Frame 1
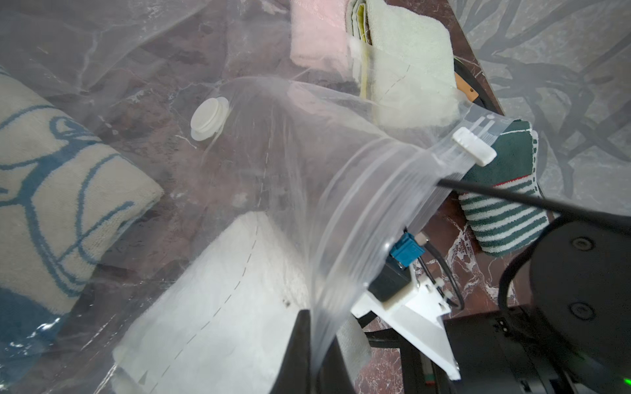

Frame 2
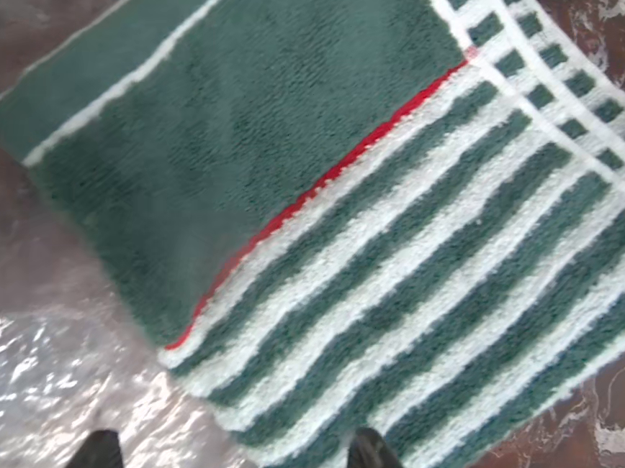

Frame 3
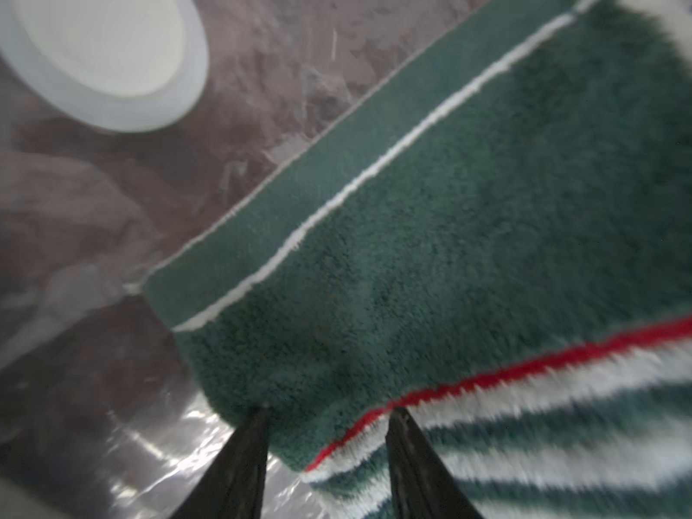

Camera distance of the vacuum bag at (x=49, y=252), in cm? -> 8.6
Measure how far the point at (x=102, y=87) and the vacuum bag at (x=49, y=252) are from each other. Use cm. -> 5.1
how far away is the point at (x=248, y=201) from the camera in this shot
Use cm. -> 11.6
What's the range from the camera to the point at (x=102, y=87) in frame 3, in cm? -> 7.7
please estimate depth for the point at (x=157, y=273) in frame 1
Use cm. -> 22.2
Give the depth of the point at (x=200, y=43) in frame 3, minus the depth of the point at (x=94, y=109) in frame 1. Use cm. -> -14.5
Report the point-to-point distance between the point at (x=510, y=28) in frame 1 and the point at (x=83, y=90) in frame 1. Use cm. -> 76.6
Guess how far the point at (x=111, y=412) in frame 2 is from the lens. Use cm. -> 16.9
